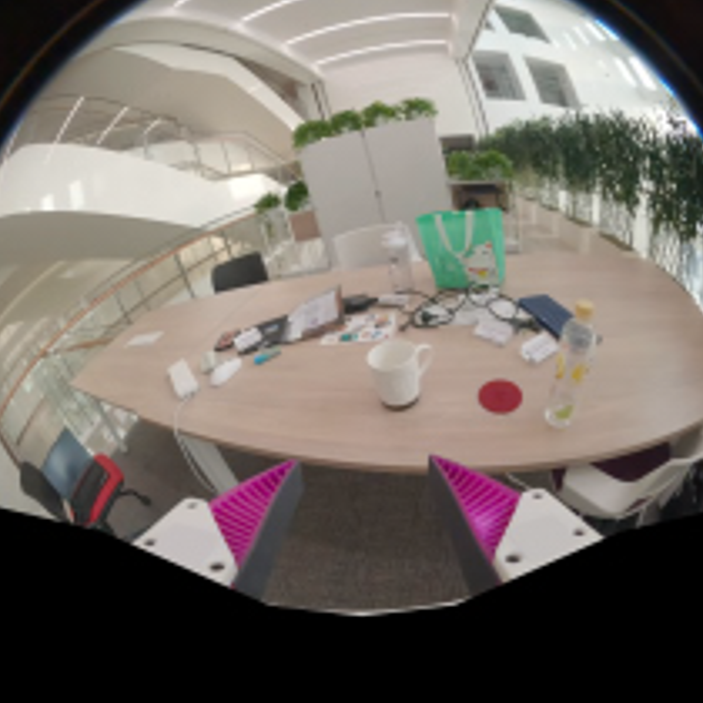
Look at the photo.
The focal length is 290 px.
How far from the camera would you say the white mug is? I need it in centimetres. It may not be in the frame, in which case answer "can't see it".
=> 50.3 cm
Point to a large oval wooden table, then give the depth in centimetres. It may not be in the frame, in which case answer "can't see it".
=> (x=306, y=406), 62.9 cm
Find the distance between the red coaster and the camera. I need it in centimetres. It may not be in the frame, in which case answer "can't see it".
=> 50.5 cm
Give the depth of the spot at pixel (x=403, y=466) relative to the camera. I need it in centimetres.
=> 44.7 cm
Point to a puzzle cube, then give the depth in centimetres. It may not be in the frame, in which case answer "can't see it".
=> can't see it
